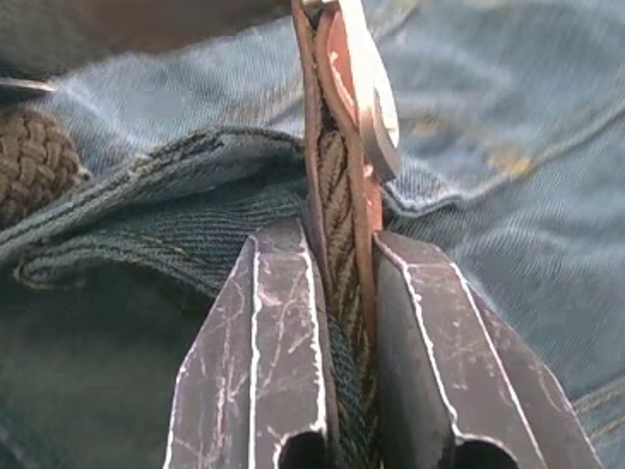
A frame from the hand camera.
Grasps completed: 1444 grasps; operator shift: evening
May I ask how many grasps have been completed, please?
1444 grasps
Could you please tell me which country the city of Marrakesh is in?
Marrakesh is in Morocco.
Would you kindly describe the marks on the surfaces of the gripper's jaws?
The dark jaws have pale scratches and light, worn edges.
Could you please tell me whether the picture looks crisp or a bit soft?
A bit soft.
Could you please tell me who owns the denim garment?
I'm afraid I can't tell who owns it from the photo.
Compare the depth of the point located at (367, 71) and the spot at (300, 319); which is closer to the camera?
the spot at (300, 319)
